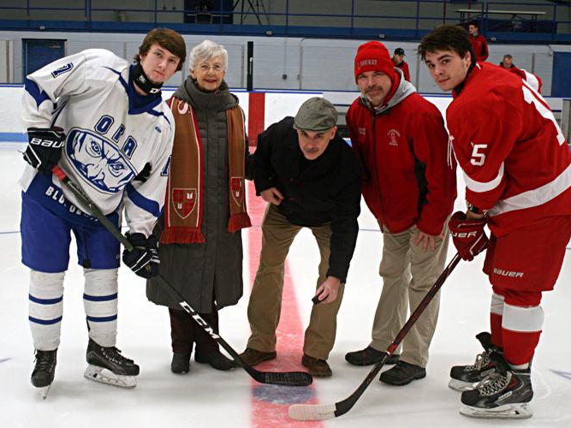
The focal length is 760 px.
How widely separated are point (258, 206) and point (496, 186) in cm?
416

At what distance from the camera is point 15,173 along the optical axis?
8.15m

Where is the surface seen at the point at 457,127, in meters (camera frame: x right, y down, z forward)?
(0.55, -0.27, 2.42)

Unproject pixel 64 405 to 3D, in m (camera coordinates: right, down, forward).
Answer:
(-0.75, 0.65, 2.59)

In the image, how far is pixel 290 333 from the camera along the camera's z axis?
3412 millimetres

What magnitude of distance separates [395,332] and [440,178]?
2.41 ft

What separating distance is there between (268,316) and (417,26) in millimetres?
13880

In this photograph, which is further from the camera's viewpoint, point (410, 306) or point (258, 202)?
point (258, 202)

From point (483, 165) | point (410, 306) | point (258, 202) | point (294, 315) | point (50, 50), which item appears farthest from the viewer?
point (50, 50)

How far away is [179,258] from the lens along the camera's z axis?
2.90 metres

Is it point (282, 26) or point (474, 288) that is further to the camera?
point (282, 26)

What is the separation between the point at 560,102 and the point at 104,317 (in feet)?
45.1

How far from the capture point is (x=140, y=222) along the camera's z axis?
268 cm

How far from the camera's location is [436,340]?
11.1 feet

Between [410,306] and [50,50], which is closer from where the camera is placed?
[410,306]

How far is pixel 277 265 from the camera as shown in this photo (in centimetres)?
307

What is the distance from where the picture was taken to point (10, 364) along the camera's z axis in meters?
2.95

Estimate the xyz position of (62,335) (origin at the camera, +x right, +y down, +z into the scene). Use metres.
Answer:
(-0.96, 0.53, 3.29)

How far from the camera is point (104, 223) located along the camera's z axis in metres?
2.62

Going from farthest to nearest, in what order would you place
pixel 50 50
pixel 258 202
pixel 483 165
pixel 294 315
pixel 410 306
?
1. pixel 50 50
2. pixel 258 202
3. pixel 294 315
4. pixel 410 306
5. pixel 483 165

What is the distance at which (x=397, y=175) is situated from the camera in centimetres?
287

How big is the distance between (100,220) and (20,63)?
14164 millimetres

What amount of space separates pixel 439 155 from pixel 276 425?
1.12m
